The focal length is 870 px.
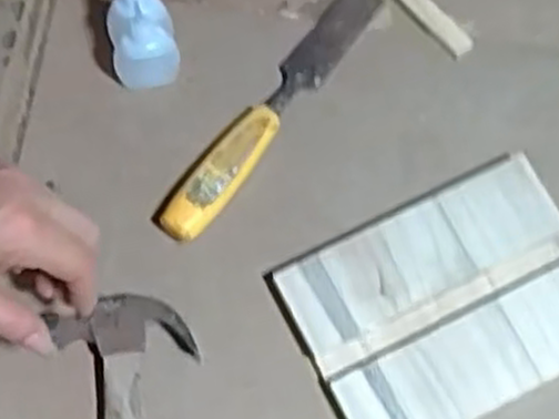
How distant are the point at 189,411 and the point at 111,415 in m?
0.051

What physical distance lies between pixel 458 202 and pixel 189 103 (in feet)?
0.663

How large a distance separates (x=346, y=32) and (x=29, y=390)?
1.114 feet

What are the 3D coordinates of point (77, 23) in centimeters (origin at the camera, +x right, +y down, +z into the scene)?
(-15.4, -14.2, 65.8)

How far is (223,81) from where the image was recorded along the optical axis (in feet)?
2.071

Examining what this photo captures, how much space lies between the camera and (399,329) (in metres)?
0.573

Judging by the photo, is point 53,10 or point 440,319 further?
point 53,10

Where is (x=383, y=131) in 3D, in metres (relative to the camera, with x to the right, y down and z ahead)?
(0.074, -0.056, 0.627)

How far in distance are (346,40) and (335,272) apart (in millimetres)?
181

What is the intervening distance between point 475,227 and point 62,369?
0.290 meters

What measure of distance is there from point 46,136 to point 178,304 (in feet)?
0.513

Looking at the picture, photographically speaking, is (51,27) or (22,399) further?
(51,27)

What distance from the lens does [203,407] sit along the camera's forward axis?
56.4 centimetres

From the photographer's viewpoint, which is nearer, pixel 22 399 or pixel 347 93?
pixel 22 399

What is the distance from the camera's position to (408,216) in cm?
59.4

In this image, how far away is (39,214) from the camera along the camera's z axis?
44.9cm

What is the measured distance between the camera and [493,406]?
56.0cm

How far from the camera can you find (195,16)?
26.16 inches

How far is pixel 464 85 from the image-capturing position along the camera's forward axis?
2.117 ft

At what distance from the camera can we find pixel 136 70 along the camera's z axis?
0.620 meters

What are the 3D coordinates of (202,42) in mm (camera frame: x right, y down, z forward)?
(-58, -125, 650)
